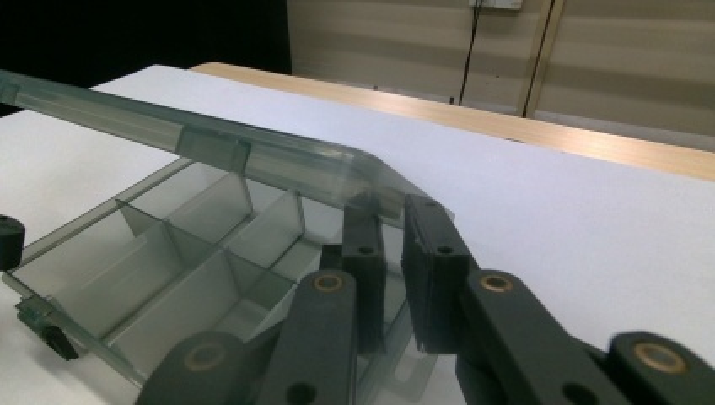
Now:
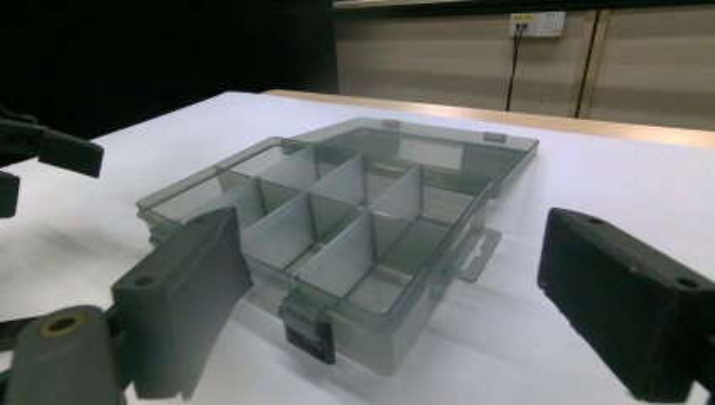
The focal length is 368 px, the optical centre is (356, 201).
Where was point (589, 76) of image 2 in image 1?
[544, 53]
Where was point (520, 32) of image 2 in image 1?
[480, 3]
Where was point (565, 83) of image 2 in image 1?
[521, 58]
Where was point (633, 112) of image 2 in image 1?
[582, 91]
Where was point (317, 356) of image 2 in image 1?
out of view
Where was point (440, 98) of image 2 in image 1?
[398, 67]
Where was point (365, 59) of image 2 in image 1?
[318, 21]
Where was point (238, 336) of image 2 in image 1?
out of view
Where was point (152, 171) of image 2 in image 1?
[47, 180]
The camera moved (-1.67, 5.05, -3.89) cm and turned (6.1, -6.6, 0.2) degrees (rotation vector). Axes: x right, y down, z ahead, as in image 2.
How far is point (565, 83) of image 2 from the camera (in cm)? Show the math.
In image 1: (521, 58)
Lens distortion: small
Corrected for the turn = (521, 58) rotated by (-6.1, 6.6, -0.2) degrees = (567, 94)
Parallax in y = 94 - 83 = 11 px
Pixels from centre = 94 - 201 = -107 px
Depth = (focal length * move down - pixels from centre * move ahead) / parallax = (368 * 5.05 - (-107) * (-3.89)) / 11 = (1858.4 - 416.23) / 11 = 1442.17 / 11 = 131.1 cm
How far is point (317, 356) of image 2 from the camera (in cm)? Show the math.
In image 1: out of view, so can't triangulate
Depth ~ 16.9 cm
